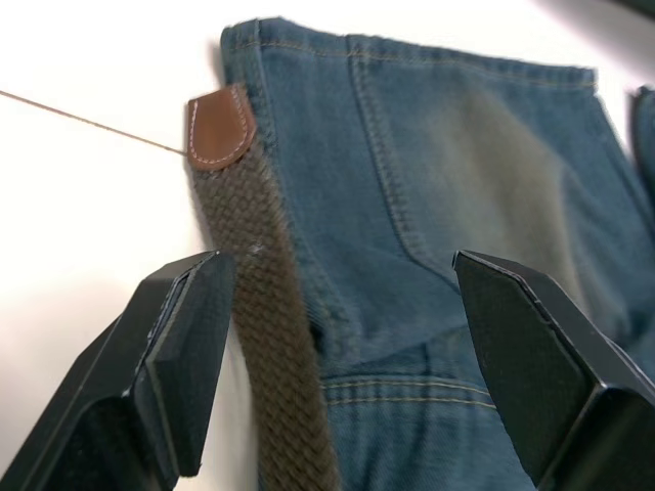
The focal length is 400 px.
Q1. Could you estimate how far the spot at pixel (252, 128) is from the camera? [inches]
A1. Along the camera's viewing axis, the spot at pixel (252, 128) is 6.0in out.

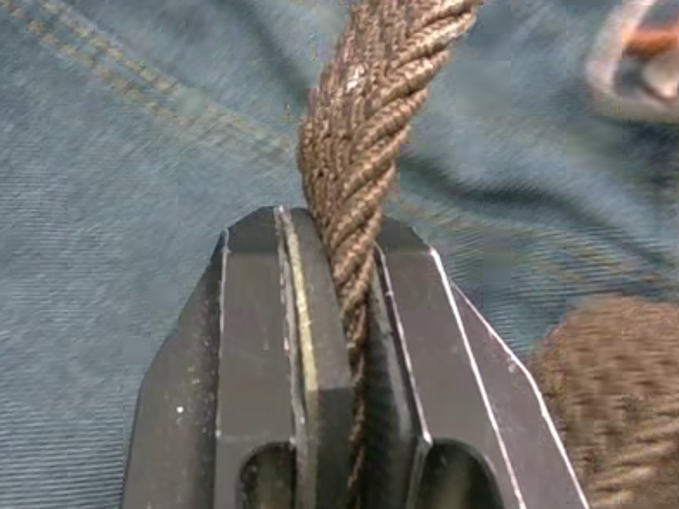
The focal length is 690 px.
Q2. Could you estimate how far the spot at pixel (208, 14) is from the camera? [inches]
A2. Along the camera's viewing axis, the spot at pixel (208, 14) is 7.0in out.

